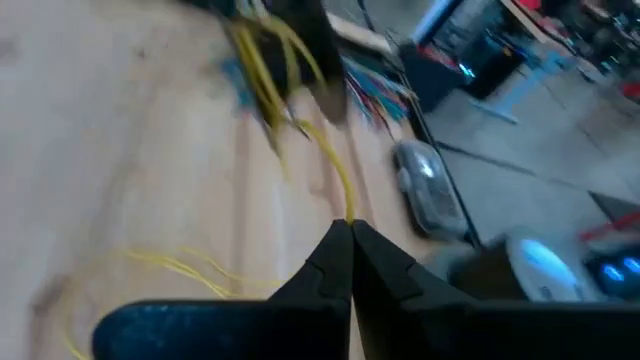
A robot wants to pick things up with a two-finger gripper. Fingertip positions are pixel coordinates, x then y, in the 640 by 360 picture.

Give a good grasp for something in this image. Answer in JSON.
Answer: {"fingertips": [[312, 165], [344, 155]]}

